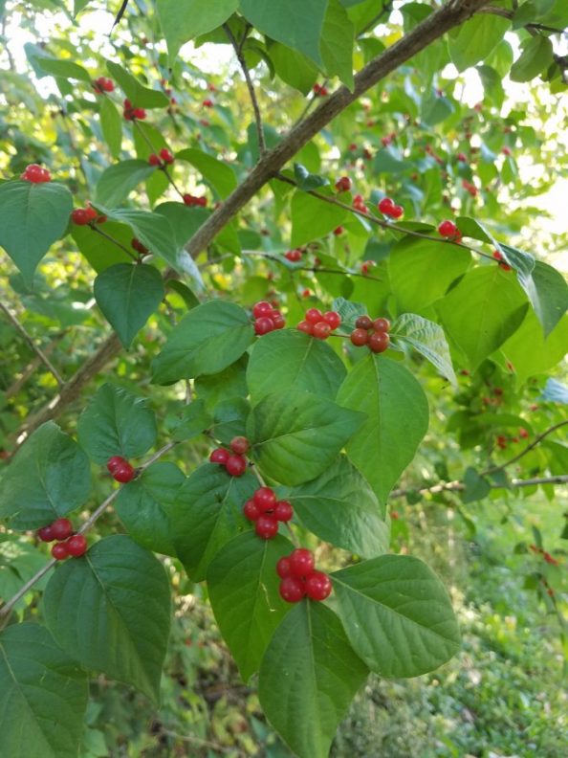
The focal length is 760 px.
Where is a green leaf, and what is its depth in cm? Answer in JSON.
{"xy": [112, 613], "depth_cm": 21.6}
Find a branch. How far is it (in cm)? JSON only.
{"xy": [249, 86], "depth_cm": 30.3}
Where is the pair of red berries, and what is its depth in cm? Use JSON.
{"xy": [301, 577], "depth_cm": 21.1}
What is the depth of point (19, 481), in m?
0.24
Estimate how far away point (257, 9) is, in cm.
19.0
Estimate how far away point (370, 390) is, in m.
0.24
